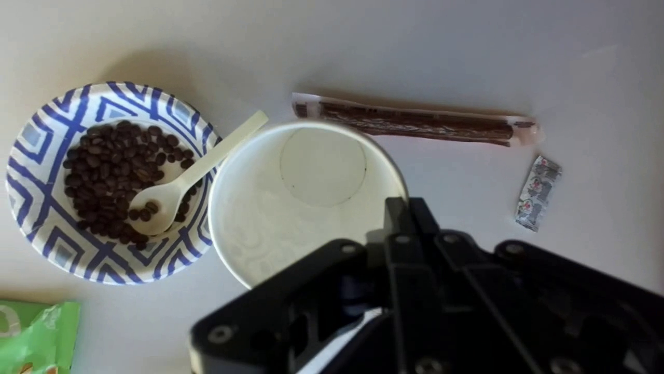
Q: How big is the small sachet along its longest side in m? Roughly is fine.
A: 0.08
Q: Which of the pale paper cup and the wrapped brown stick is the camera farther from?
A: wrapped brown stick
